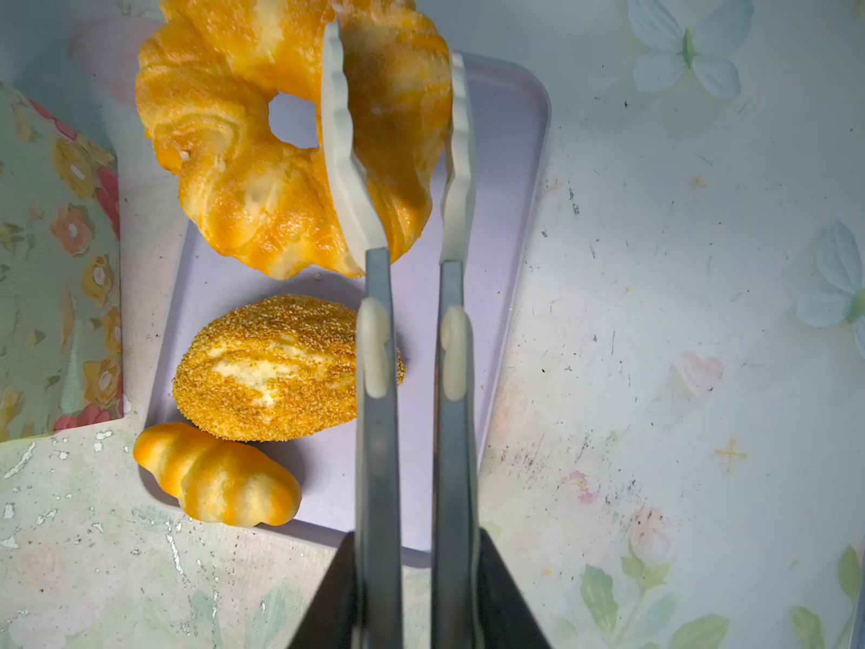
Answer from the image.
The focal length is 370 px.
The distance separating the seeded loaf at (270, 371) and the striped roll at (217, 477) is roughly 0.087 meters.
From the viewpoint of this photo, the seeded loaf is 0.247 meters away.
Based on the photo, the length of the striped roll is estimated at 0.131 meters.
